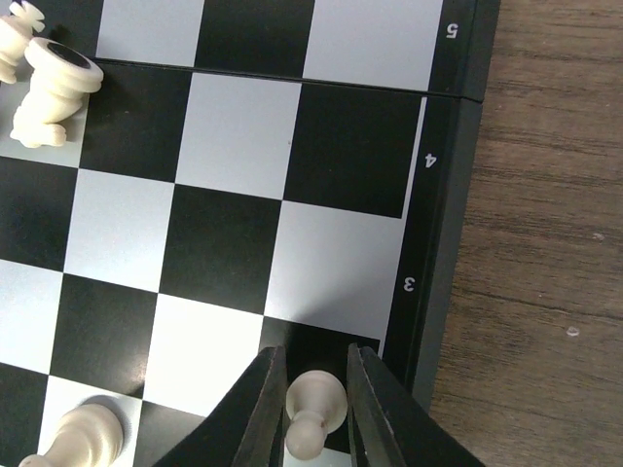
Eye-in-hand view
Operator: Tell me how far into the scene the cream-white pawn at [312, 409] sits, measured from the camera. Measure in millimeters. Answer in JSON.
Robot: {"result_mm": 89}
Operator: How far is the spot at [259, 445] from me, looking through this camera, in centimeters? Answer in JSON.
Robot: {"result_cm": 6.6}
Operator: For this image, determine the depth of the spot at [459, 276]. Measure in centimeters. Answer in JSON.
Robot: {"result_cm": 11.0}
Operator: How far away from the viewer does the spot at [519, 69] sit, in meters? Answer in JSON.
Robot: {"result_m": 0.107}
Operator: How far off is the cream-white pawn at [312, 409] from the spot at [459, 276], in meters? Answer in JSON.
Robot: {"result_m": 0.056}
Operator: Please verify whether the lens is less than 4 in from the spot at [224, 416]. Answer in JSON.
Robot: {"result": true}
